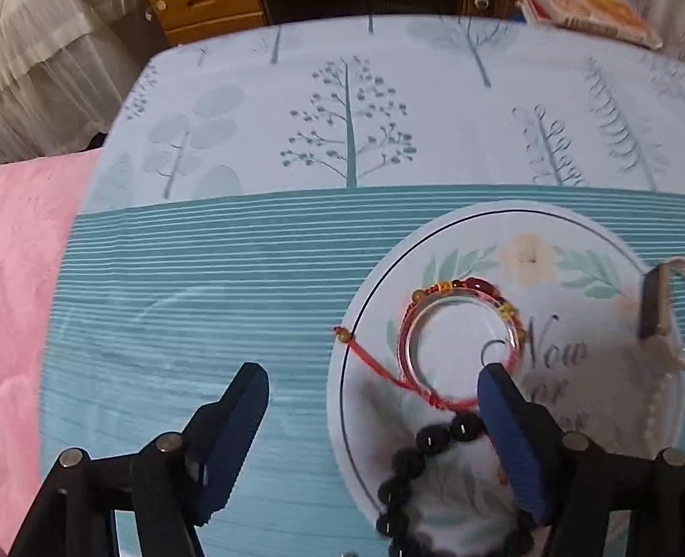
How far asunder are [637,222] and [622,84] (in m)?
0.151

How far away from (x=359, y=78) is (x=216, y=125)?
11.3 cm

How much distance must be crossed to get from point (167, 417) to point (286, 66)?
265 mm

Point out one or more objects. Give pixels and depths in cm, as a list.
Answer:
- counter (215, 285): 20.3 cm

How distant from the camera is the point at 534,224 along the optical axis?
0.188 m

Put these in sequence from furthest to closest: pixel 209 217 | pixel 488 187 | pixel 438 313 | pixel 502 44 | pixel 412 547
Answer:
1. pixel 502 44
2. pixel 209 217
3. pixel 488 187
4. pixel 438 313
5. pixel 412 547

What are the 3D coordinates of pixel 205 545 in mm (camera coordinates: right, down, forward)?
(-78, 146, 152)

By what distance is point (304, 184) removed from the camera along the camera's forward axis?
0.714 feet

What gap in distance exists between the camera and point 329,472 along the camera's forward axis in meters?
0.161

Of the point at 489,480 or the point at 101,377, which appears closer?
the point at 489,480

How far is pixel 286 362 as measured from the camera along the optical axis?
0.182m

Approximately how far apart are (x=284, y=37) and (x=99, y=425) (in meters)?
0.338

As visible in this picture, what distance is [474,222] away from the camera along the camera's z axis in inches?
7.63

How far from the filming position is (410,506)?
0.149m

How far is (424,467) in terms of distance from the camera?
15.0 cm

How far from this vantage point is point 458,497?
0.147 meters

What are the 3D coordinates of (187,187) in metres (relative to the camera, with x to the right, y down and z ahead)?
(-0.107, -0.061, 0.232)

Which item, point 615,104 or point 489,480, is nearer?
point 489,480
